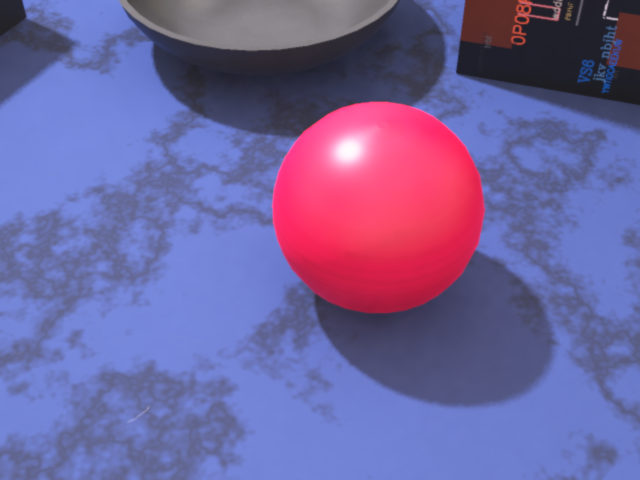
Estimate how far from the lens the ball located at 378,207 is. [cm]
26.1 cm.
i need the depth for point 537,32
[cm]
37.7 cm.
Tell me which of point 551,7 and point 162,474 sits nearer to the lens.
Point 162,474.
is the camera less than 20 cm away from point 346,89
No.
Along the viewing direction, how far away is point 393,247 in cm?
26.3 cm.
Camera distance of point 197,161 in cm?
36.1 cm.
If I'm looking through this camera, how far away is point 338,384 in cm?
28.7 cm.
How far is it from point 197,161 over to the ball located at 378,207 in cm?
12.1 cm.
